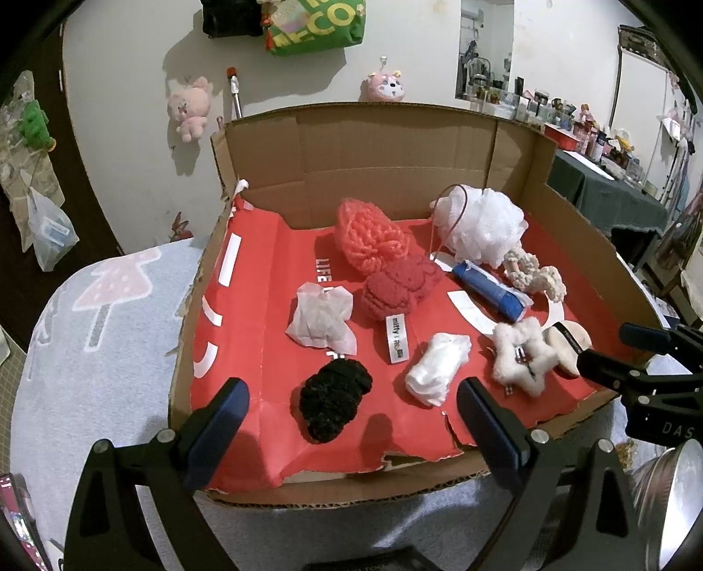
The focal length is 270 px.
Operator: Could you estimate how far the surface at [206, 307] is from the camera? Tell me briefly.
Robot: I'd say 15.9 cm.
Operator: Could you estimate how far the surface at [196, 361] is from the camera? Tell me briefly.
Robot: I'd say 13.1 cm.
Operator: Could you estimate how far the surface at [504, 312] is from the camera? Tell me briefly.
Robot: I'd say 20.3 cm.
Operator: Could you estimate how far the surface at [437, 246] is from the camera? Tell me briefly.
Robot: I'd say 27.2 cm.
